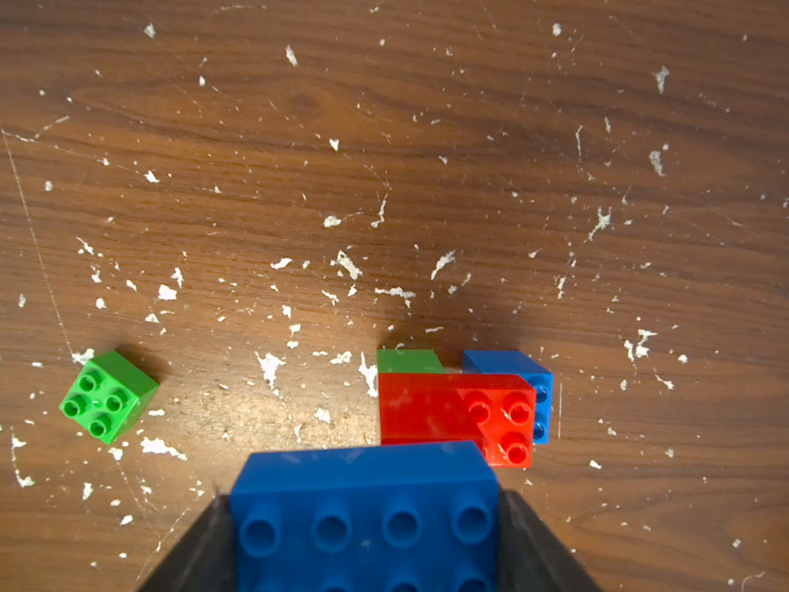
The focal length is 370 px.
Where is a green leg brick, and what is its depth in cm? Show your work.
Location: (407, 361)
Endpoints: (377, 361), (440, 361)
Size in the image = 440 - 377 = 63 px
Actual size ≈ 3.1 cm
Distance = focal length × actual size / size in the image = 370 × 3.1 / 63 = 18.2 cm
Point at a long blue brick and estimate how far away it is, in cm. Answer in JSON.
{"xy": [367, 552], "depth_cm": 8.5}
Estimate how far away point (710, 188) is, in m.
0.19
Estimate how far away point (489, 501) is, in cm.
8.4
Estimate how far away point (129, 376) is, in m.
0.20
